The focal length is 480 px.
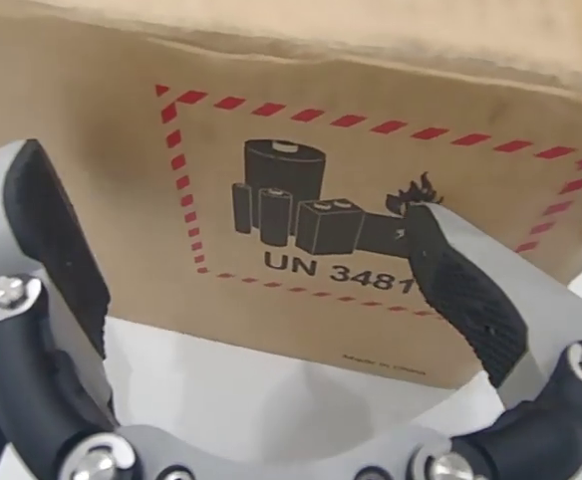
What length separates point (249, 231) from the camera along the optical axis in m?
0.140

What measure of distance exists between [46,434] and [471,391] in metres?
0.188

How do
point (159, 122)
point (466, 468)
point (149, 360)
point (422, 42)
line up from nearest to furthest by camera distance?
1. point (466, 468)
2. point (422, 42)
3. point (159, 122)
4. point (149, 360)

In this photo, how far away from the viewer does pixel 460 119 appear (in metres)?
0.095

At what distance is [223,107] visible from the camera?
10.2cm

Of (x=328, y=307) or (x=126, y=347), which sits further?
(x=126, y=347)

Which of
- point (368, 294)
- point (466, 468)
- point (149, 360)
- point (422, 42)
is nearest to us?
point (466, 468)

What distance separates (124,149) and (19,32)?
3.7cm

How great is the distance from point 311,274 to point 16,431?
97mm

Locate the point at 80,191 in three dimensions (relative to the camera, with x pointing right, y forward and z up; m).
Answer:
(-0.063, 0.139, 0.014)

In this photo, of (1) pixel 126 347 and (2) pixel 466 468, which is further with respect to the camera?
(1) pixel 126 347

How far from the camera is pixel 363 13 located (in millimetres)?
91

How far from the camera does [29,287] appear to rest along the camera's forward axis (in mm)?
83

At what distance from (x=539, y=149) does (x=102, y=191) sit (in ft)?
0.373

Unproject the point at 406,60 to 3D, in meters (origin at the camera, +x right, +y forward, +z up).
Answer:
(0.022, 0.087, 0.034)

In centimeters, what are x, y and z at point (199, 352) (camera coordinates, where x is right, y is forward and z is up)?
(-4.0, 21.7, -4.8)

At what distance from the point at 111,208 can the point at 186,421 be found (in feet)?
0.327

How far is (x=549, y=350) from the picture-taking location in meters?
0.084

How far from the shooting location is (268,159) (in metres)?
0.113

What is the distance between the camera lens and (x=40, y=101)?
0.358ft

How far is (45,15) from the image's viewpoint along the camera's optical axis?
3.51 inches

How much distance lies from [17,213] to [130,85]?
0.036 metres

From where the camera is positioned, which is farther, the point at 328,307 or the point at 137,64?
the point at 328,307
